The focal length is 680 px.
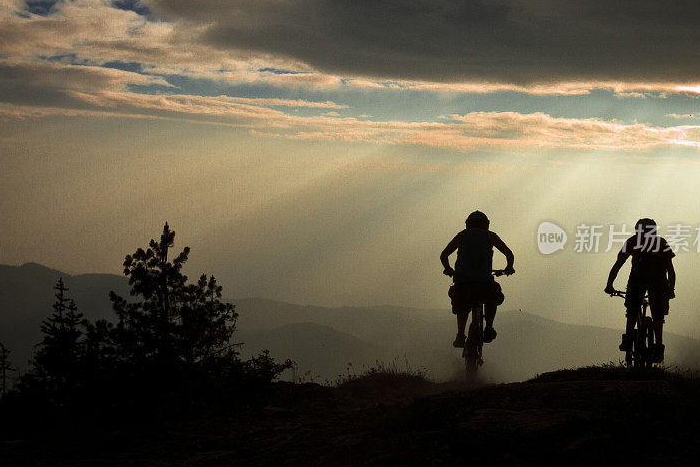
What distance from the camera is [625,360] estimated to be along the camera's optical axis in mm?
11506

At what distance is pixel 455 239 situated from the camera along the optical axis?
11.1 meters

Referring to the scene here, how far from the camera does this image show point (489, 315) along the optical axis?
1110 cm

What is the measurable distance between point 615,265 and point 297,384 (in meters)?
5.76

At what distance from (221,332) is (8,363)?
48.5m

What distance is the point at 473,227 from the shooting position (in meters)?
10.8

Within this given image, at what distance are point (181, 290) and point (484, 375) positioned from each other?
6.27 meters

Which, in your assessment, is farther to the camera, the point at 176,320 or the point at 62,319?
the point at 62,319

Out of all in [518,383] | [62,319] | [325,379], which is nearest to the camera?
[518,383]

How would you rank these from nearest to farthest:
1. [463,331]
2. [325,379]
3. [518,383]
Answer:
[518,383], [463,331], [325,379]

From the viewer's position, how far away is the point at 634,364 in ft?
36.7

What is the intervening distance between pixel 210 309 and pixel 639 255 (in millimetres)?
7107

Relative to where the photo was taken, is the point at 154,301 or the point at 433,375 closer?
the point at 154,301

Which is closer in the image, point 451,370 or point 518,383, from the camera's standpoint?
point 518,383

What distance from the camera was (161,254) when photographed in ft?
37.5

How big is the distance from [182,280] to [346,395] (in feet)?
11.1

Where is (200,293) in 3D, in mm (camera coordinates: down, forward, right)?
(1011, 11581, -2531)

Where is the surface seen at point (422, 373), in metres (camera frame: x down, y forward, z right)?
(2.74, 13.32, 1.41)

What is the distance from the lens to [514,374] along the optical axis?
1567 centimetres

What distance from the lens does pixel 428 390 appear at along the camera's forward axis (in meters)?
12.0

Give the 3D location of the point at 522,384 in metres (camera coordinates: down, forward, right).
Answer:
(1.98, 8.90, 2.26)

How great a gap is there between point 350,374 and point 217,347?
324 cm

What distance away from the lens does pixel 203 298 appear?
11595 mm
